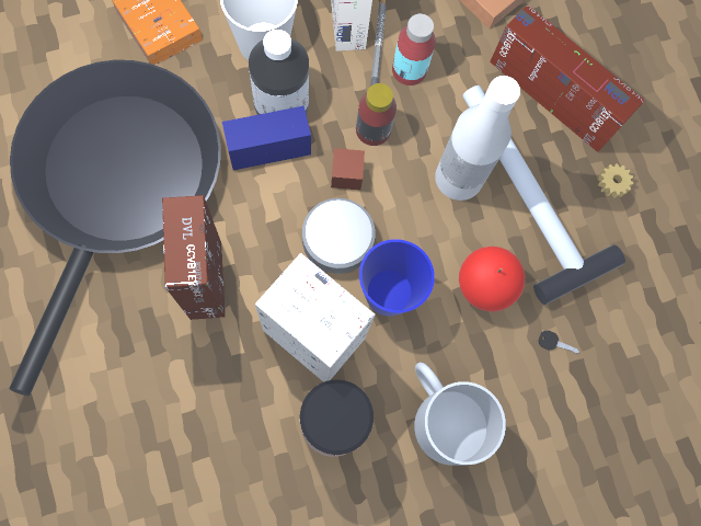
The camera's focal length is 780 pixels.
**i need the depth for the bottle at <278, 73>
Measure in centimeters.**
86.3 cm

**How far off is the pan at <106, 170> from whoever took this picture? Measure in centimeters.**
94.3 cm

**The bottle at <278, 73> is how far from the can at <337, 235>? Measure in centimeters.**
19.2 cm

